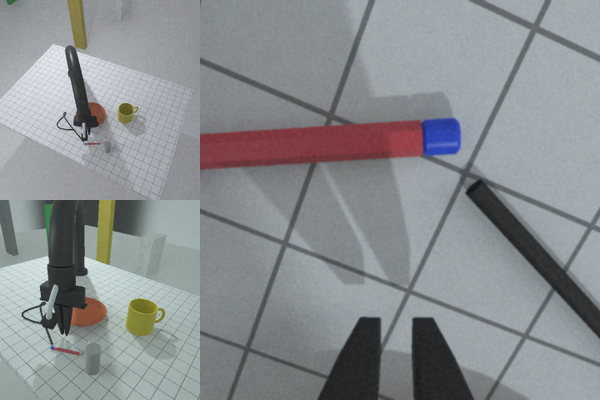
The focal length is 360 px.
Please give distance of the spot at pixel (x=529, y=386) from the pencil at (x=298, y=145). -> 10.8 cm
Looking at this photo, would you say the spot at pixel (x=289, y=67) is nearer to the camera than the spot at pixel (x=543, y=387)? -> yes
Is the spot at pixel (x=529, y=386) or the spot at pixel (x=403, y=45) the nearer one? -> the spot at pixel (x=403, y=45)
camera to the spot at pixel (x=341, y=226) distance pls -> 10.7 cm
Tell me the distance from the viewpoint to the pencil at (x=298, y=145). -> 9.1 cm
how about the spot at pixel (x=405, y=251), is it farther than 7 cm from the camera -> yes
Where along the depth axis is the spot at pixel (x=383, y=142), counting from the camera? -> 9.1 cm
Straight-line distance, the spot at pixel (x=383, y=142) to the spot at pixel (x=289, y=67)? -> 3.3 cm
